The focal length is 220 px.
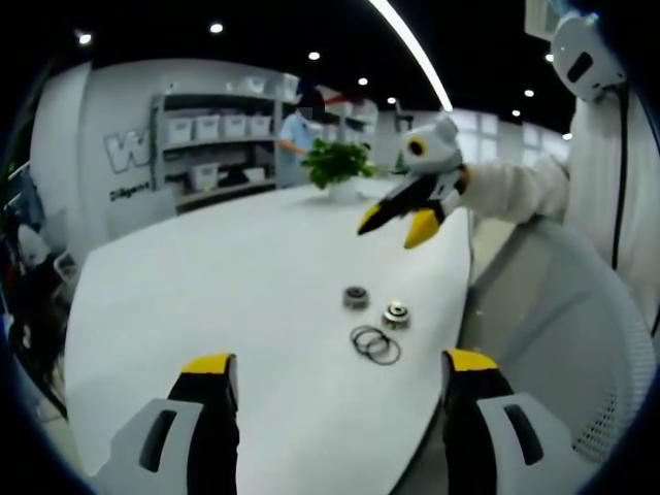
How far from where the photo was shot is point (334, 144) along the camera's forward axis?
91.2 centimetres

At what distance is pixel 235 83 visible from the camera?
1.75m

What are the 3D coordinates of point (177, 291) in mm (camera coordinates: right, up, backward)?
(-305, -74, -342)

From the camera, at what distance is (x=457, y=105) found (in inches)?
148.98

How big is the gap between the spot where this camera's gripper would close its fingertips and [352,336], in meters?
0.17

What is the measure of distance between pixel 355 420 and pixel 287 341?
13.4 centimetres

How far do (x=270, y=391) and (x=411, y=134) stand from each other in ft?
1.15

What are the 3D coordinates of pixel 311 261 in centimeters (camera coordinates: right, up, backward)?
(-4.9, -1.8, -46.7)

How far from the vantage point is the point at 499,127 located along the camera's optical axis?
133.04 inches

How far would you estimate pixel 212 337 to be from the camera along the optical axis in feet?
0.83

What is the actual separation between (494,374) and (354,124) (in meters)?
4.63

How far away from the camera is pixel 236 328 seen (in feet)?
0.90

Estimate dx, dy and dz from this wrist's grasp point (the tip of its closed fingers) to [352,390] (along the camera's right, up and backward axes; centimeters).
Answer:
(1.5, -8.6, -8.3)

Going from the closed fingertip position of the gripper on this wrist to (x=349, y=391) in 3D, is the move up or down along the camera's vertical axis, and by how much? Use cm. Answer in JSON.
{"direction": "down", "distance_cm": 8.7}

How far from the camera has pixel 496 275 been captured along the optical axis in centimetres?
31.7

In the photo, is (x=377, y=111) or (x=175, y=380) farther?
(x=377, y=111)

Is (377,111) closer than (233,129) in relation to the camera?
No

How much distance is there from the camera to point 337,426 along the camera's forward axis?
0.16 meters

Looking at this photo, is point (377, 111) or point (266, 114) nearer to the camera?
point (266, 114)

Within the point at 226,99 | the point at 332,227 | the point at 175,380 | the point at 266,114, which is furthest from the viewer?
the point at 266,114

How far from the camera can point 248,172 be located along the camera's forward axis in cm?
243.6

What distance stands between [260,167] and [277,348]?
9.370ft

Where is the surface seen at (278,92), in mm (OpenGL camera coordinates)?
(-702, 2015, -2148)

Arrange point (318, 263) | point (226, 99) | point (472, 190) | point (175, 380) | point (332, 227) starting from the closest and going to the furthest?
1. point (175, 380)
2. point (472, 190)
3. point (318, 263)
4. point (332, 227)
5. point (226, 99)

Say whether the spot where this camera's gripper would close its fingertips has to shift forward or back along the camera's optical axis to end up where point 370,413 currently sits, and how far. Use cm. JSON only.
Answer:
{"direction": "forward", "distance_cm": 5.7}

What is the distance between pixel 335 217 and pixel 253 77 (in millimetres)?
2366

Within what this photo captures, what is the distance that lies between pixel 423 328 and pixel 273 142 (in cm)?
327.9
